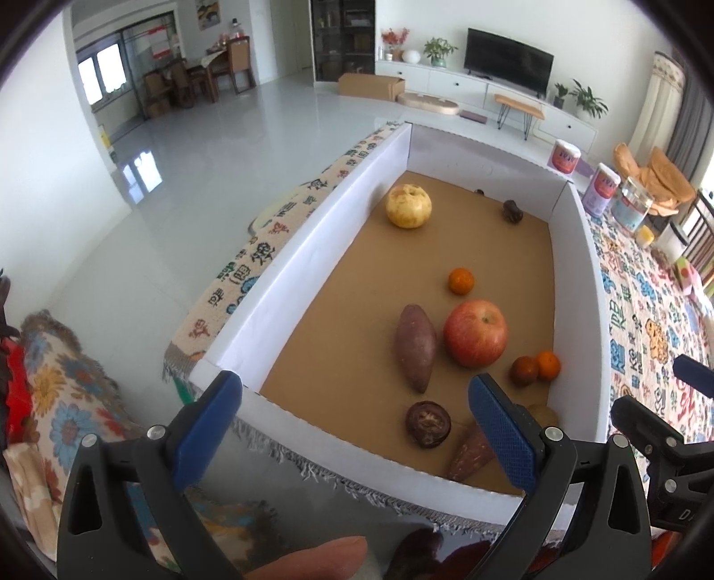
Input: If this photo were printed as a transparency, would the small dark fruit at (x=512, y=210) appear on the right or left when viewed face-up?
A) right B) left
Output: A
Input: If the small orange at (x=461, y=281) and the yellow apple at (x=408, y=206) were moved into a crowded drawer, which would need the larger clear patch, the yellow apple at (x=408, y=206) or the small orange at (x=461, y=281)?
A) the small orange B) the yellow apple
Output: B
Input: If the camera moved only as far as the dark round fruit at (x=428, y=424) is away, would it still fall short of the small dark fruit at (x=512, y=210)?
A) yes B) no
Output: A
